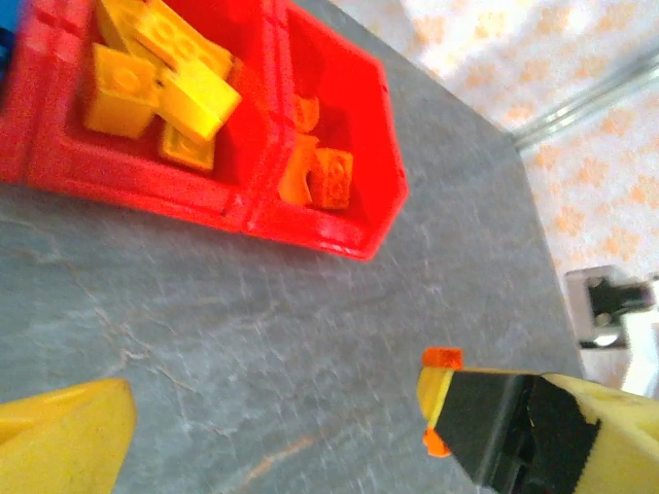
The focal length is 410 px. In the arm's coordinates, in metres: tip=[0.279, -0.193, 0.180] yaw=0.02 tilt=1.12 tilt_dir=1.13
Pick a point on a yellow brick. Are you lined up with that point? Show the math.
Yellow brick: at (122, 95)
Going straight down, the gripper lands at: (113, 432)
Offset right in the picture ~ -0.048 m (measured parallel to the ground, though from here the point appears right of the landing spot)
Offset up in the picture ~ 0.170 m
Picture right, in the arm's axes = (cos(yaw), sin(yaw)) = (cos(0.02), sin(0.02)) = (1.000, 0.020)
Picture up, in the arm's axes = (-sin(yaw), cos(yaw)) = (-0.020, 1.000)
Move = offset right * picture right + offset up * picture up = -0.048 * (1.000, 0.020) + 0.170 * (-0.020, 1.000) = (-0.051, 0.169) m
Target = tip + move = (0.279, -0.193) + (-0.051, 0.169) = (0.228, -0.024) m
Distance to move = sqrt((-0.051)**2 + 0.169**2) = 0.177 m
Lined up (within 0.02 m)? 0.177 >= 0.02, so no
